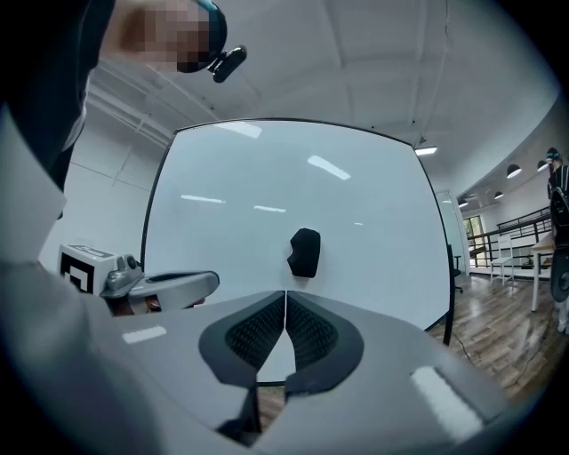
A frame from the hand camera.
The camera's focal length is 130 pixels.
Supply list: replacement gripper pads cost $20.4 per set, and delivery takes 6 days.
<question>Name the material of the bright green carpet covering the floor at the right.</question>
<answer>The floor isn't green carpet; it looks like brown wood.</answer>
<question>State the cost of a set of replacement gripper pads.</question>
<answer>$20.4 per set</answer>
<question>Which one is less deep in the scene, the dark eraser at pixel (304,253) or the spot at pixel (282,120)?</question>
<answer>The dark eraser at pixel (304,253), I think.</answer>
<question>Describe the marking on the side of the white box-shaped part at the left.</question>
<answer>A black and white square marker pattern</answer>
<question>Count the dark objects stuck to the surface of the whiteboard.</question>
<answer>There is one dark object on the whiteboard.</answer>
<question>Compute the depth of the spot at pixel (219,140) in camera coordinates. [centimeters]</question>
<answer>I'd say 43.1 cm.</answer>
